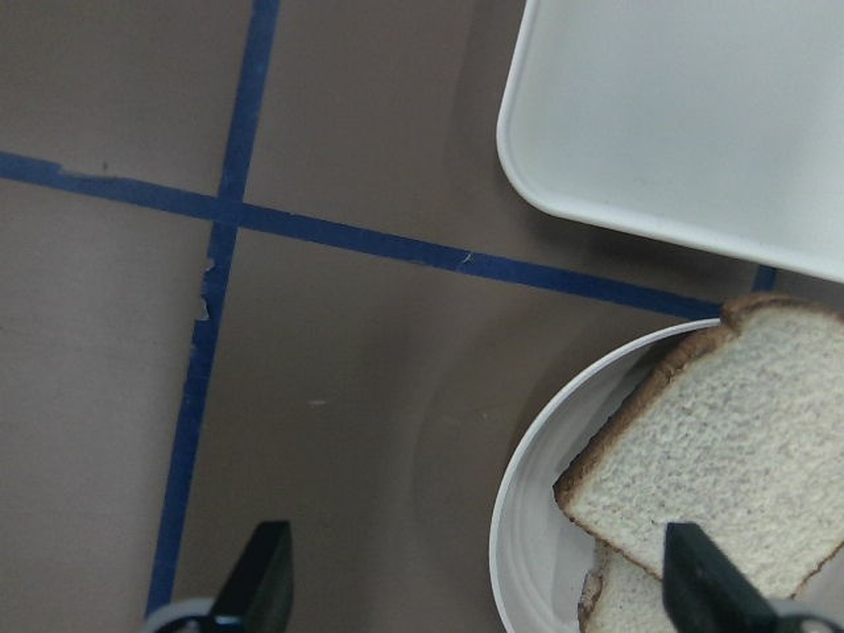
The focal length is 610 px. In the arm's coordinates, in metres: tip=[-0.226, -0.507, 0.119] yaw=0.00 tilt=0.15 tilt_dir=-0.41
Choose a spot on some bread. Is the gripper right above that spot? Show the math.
Bread: at (725, 442)
Going straight down, the gripper lands at: (419, 405)
Gap right in the picture ≈ 0.122 m
Gap up in the picture ≈ -0.012 m
Picture right, in the arm's axes = (cos(yaw), sin(yaw)) = (cos(0.00), sin(0.00)) = (1.000, 0.000)
Picture up, in the arm's axes = (-sin(yaw), cos(yaw)) = (0.000, 1.000)
Move = gap right × picture right + gap up × picture up = 0.122 × (1.000, 0.000) + (-0.012) × (0.000, 1.000) = (0.122, -0.012) m
New position = tip + move = (-0.226, -0.507) + (0.122, -0.012) = (-0.104, -0.519) m
Length of the move = √(0.122² + (-0.012)²) = 0.123 m
Lined up (within 0.02 m)? 0.123 ≥ 0.02, so no
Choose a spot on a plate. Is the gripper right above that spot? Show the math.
Plate: at (663, 119)
Going straight down, the gripper lands at: (419, 405)
Gap right in the picture ≈ 0.106 m
Gap up in the picture ≈ 0.121 m
Picture right, in the arm's axes = (cos(yaw), sin(yaw)) = (cos(0.00), sin(0.00)) = (1.000, 0.000)
Picture up, in the arm's axes = (-sin(yaw), cos(yaw)) = (0.000, 1.000)
Move = gap right × picture right + gap up × picture up = 0.106 × (1.000, 0.000) + 0.121 × (0.000, 1.000) = (0.106, 0.121) m
New position = tip + move = (-0.226, -0.507) + (0.106, 0.121) = (-0.120, -0.386) m
Length of the move = √(0.106² + 0.121²) = 0.161 m
Lined up (within 0.02 m)? 0.161 ≥ 0.02, so no
